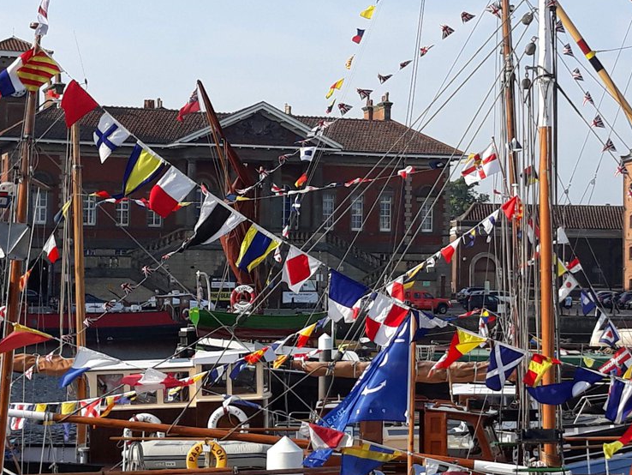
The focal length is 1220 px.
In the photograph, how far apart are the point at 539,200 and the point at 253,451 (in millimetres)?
7595

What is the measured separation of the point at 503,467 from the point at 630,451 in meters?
8.44

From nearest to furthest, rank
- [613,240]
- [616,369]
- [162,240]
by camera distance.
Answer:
[616,369]
[162,240]
[613,240]

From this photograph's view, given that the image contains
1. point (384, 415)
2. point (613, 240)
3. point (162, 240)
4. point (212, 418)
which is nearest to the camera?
point (384, 415)

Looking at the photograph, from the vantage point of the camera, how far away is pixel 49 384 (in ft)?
135

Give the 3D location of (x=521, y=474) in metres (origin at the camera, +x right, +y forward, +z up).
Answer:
(2.31, 13.78, -2.67)

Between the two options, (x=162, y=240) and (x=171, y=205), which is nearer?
(x=171, y=205)

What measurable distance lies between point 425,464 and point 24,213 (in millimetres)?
5514

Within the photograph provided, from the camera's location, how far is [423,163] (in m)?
67.7

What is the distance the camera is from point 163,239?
64.4 m

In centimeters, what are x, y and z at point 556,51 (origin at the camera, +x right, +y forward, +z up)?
(336, 1686, 260)

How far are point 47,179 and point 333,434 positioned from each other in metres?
51.6

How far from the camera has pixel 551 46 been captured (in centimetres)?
1619

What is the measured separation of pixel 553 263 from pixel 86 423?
6182 mm

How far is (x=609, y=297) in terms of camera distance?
64.9 meters

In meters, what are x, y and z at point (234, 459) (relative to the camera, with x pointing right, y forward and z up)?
(-1.33, 20.16, -3.61)

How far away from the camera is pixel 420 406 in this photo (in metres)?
20.2

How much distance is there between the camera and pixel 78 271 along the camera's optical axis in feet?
83.7

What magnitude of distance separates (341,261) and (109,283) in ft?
39.7

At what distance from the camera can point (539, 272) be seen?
1659 centimetres

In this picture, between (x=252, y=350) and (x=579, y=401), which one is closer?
(x=252, y=350)

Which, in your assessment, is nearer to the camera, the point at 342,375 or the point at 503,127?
the point at 503,127

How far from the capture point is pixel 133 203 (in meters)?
66.2
